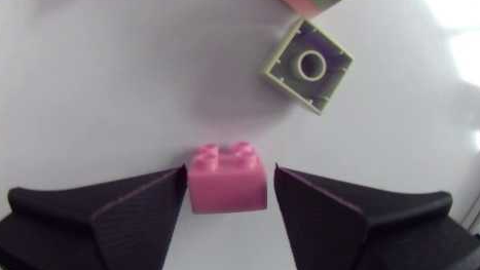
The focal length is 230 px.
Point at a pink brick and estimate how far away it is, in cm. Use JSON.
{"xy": [226, 175], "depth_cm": 8.9}
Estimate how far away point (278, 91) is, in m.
0.117
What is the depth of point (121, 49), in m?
0.110
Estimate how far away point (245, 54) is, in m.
0.114
